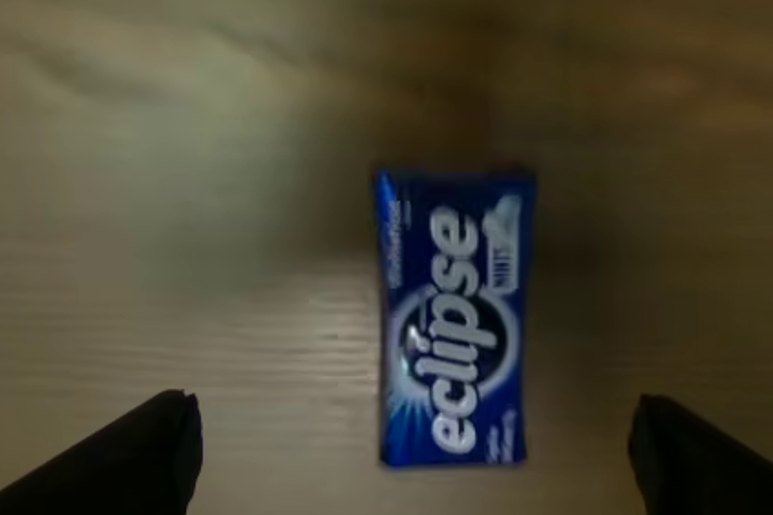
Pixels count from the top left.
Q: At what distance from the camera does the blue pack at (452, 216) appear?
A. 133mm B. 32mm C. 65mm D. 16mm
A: A
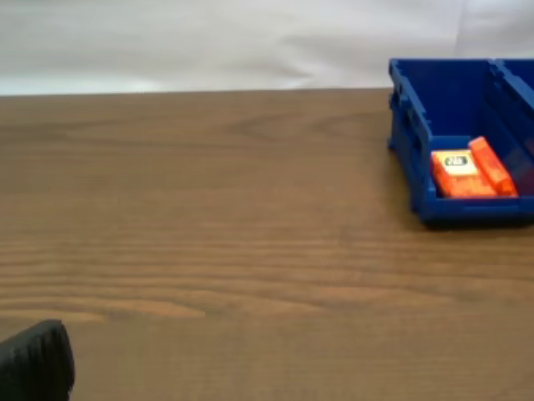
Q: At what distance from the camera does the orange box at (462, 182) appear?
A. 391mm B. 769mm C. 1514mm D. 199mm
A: A
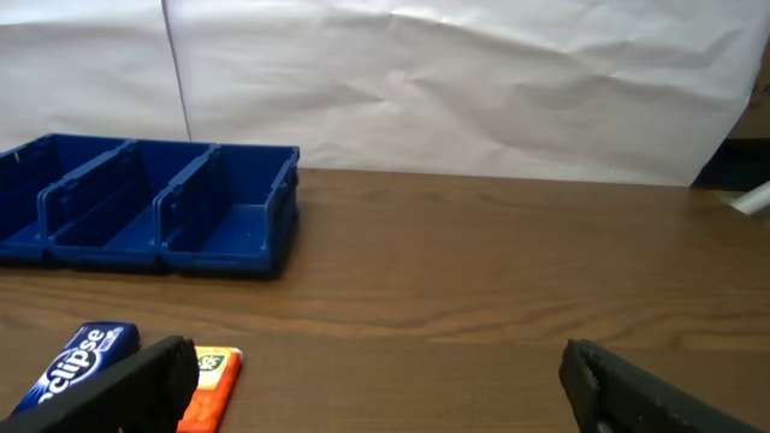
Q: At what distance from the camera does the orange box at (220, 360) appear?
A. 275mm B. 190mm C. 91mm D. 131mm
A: A
